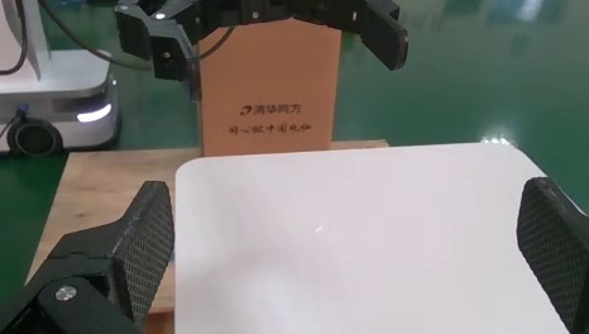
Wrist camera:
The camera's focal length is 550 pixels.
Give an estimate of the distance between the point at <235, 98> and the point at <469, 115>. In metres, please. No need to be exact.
1.4 meters

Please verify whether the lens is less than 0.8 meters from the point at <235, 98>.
no

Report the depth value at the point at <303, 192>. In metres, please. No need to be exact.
0.8 meters

